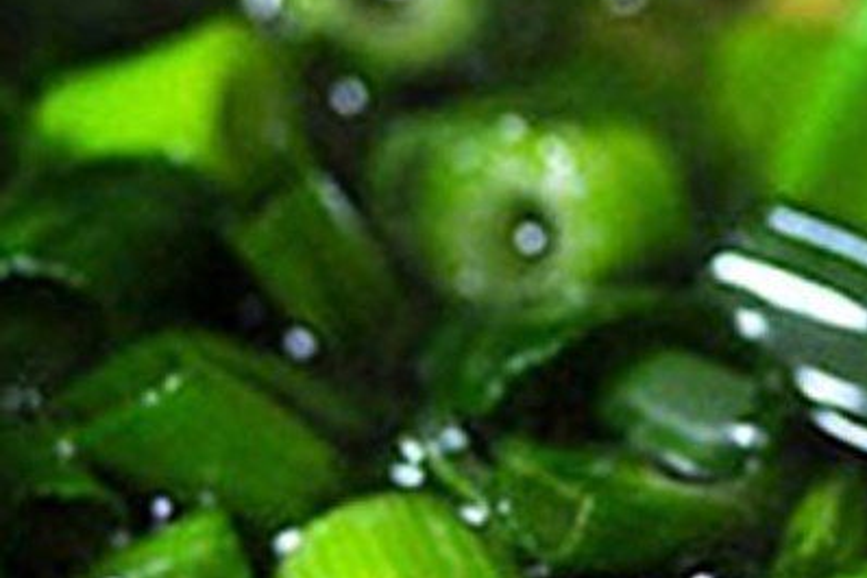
the scallion stalk piece seen at (528, 203) est. width: 0.8 cm
max dimension of the scallion stalk piece seen at (528, 203): 1.2 cm
